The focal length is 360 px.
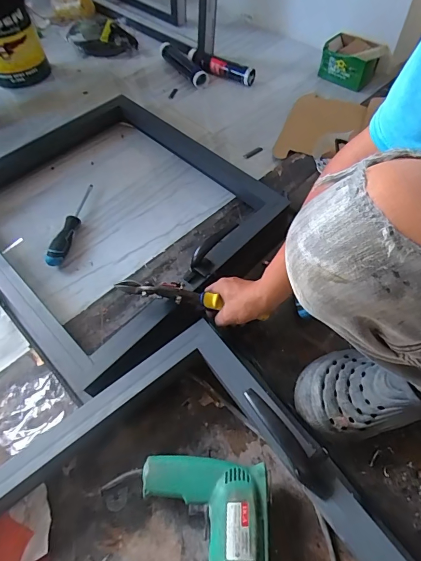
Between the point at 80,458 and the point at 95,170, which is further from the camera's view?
the point at 95,170

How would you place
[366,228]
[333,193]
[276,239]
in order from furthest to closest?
[276,239] → [333,193] → [366,228]

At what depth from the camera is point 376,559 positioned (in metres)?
0.40

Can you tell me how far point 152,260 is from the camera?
711mm

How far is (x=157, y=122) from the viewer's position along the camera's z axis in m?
0.86

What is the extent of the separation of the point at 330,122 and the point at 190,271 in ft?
1.96

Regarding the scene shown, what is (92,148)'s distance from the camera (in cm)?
89.2

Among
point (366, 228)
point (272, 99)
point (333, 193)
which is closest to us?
point (366, 228)

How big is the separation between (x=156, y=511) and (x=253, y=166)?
0.67m

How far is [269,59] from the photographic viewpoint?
105.6 cm

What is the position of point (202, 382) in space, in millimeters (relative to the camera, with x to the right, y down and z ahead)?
(-9, 153, 588)

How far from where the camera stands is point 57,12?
1.25m

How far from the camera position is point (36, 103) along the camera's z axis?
39.48 inches

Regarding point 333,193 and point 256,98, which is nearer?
point 333,193

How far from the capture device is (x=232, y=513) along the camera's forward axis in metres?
0.46

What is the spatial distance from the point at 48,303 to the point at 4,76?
2.501 feet

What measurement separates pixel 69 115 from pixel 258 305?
840 millimetres

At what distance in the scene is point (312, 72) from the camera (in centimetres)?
101.2

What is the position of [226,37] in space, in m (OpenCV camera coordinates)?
(0.054, -0.823, 1.140)

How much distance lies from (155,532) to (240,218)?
51.3 centimetres

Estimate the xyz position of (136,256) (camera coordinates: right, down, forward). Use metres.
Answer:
(-0.143, -0.051, 0.735)

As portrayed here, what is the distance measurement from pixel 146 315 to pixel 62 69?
0.93 meters

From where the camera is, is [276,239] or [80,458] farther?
[276,239]
